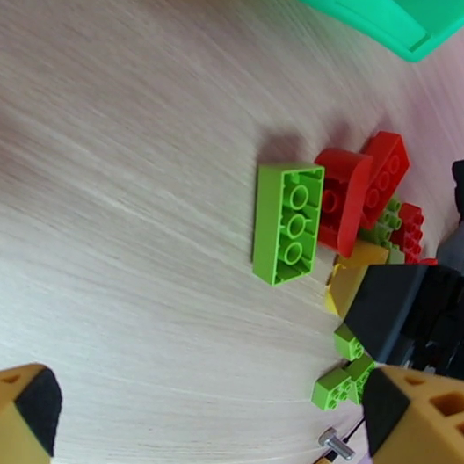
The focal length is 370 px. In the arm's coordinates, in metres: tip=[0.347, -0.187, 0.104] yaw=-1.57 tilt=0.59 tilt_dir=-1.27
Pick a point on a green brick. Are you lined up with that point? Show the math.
Green brick: pixel (289, 189)
Where the gripper would land: (102, 260)
Error right in the picture ~ 0.093 m
Error up in the picture ~ 0.026 m
Picture right, in the arm's axes = (cos(yaw), sin(yaw)) = (cos(-1.57), sin(-1.57)) = (0.001, -1.000)
Picture up, in the arm's axes = (-sin(yaw), cos(yaw)) = (1.000, 0.001)
Move = error right * picture right + error up * picture up = 0.093 * (0.001, -1.000) + 0.026 * (1.000, 0.001) = (0.026, -0.093) m
New position = tip + move = (0.347, -0.187) + (0.026, -0.093) = (0.373, -0.280) m
Length of the move = sqrt(0.026**2 + (-0.093)**2) = 0.097 m
Lined up (within 0.02 m)? 0.097 >= 0.02, so no
